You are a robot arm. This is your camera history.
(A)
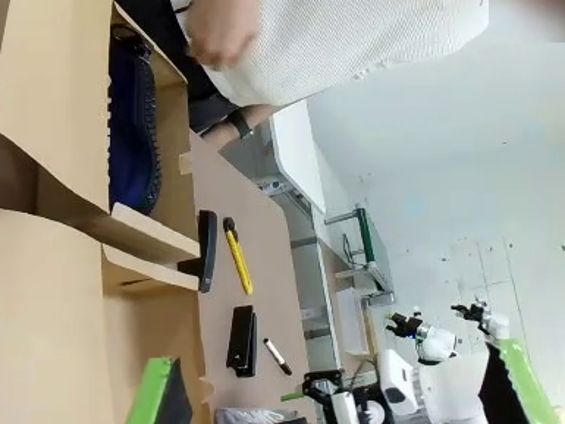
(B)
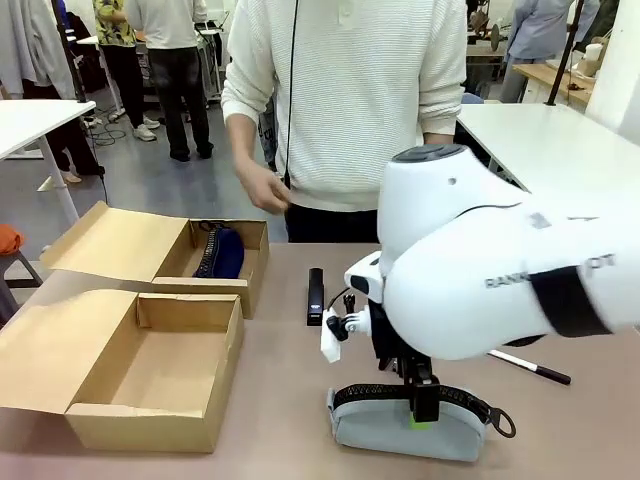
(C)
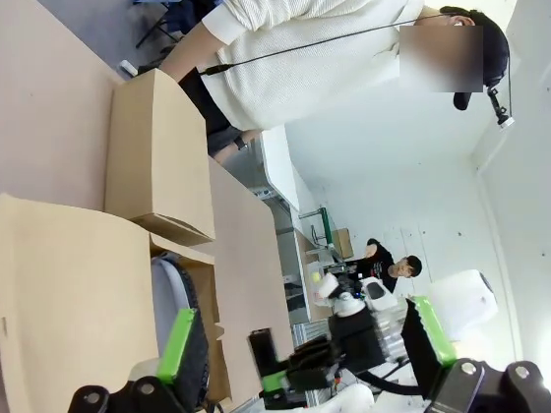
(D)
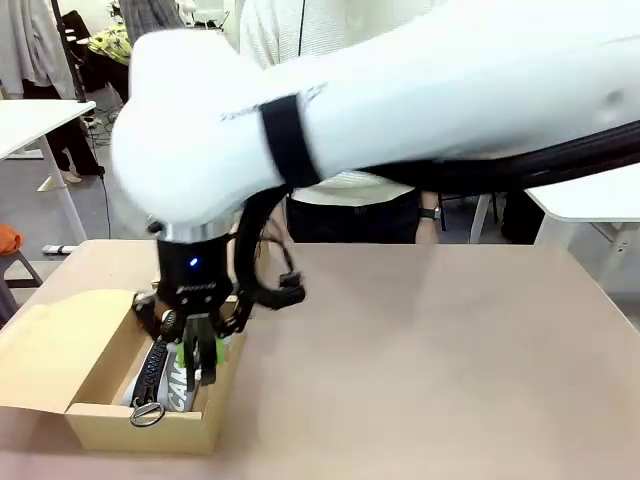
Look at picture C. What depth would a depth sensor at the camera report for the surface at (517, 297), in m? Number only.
2.93

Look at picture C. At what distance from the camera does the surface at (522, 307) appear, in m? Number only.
2.80

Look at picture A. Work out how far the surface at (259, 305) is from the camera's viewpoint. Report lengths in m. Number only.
1.01

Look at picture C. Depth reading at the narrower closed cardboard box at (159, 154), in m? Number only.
0.47

